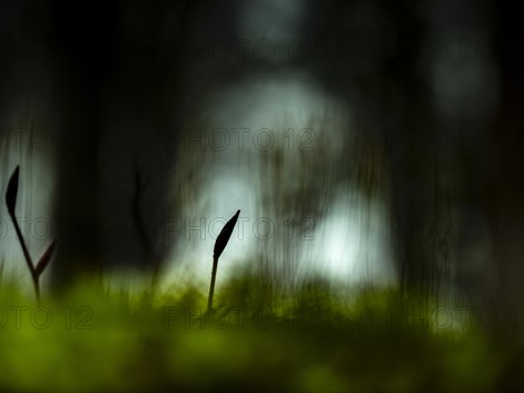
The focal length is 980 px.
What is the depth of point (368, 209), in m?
0.580
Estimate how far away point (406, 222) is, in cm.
60.0
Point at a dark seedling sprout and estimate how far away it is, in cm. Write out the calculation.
Position in the image: (25, 251)
Edges: (16, 166), (40, 298)
Apparent size = √((40 − 16)² + (298 − 166)²) = 134 px
Physical size ≈ 7.5 cm
Depth = focal length × physical size ÷ apparent size = 980 × 7.5 ÷ 134 = 54.9 cm
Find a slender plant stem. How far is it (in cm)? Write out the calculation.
Position in the image: (28, 259)
Edges: (13, 216), (39, 300)
Apparent size = √((39 − 13)² + (300 − 216)²) = 88 px
Physical size ≈ 4.8 cm
Depth = focal length × physical size ÷ apparent size = 980 × 4.8 ÷ 88 = 53.5 cm
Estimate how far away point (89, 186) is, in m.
0.677
